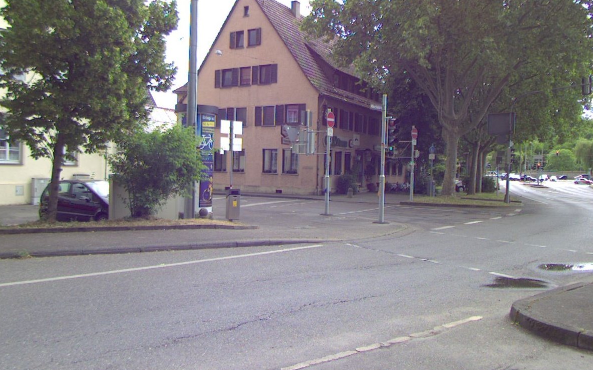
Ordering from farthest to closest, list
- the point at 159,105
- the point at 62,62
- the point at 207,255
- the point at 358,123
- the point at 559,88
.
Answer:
1. the point at 159,105
2. the point at 358,123
3. the point at 559,88
4. the point at 62,62
5. the point at 207,255

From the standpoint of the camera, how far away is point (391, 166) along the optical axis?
153ft

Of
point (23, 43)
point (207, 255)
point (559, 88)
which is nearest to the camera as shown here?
point (207, 255)

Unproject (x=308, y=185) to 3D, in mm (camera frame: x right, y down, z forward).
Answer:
(774, 57, 32733)

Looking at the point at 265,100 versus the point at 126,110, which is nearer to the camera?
the point at 126,110

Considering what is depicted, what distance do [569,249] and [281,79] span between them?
25.1m

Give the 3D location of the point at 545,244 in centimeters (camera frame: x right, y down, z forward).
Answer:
(563, 130, 1161)

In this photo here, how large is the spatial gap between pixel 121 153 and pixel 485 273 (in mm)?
8490

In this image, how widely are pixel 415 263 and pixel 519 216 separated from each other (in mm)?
12762

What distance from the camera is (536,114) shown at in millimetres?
43606

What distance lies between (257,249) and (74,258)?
3216mm

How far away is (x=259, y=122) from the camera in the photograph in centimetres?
3448

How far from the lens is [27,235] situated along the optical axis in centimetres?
893

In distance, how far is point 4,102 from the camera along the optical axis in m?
10.7

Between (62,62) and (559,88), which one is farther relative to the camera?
(559,88)

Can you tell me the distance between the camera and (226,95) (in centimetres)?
3603

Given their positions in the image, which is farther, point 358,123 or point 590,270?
point 358,123

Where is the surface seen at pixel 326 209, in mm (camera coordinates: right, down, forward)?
(1236, 977, 20820)

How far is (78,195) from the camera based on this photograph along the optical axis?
597 inches

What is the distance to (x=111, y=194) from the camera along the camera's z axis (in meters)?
13.2

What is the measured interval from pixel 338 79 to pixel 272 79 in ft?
19.4

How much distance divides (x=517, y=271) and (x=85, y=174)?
69.8ft

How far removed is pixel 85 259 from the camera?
25.3 ft
